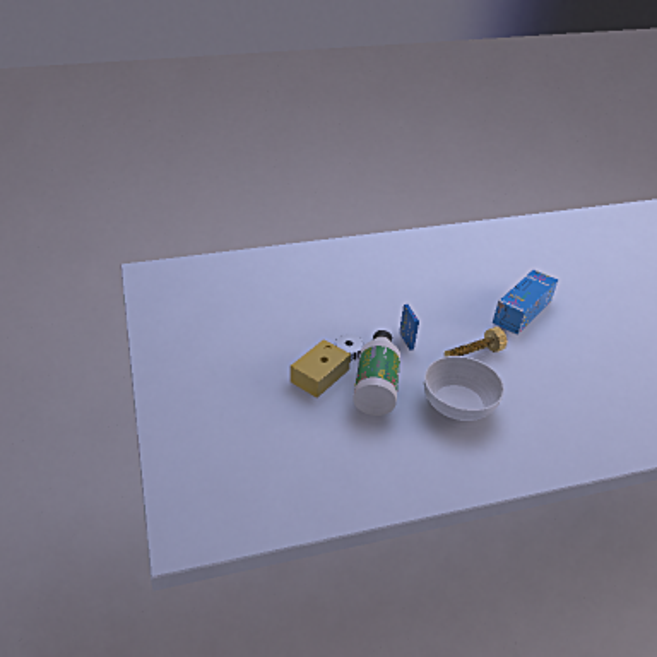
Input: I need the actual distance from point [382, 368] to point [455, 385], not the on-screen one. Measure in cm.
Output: 13.4 cm.
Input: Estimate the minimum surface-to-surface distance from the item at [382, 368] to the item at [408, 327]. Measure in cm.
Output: 3.3 cm.
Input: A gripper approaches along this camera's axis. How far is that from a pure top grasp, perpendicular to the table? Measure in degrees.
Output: 51°.
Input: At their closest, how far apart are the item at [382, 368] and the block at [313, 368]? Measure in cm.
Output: 1.3 cm.
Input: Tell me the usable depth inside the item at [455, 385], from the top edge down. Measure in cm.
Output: 4.0 cm.
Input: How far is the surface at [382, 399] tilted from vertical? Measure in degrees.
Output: 1°.
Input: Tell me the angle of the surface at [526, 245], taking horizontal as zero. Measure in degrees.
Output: 0°.
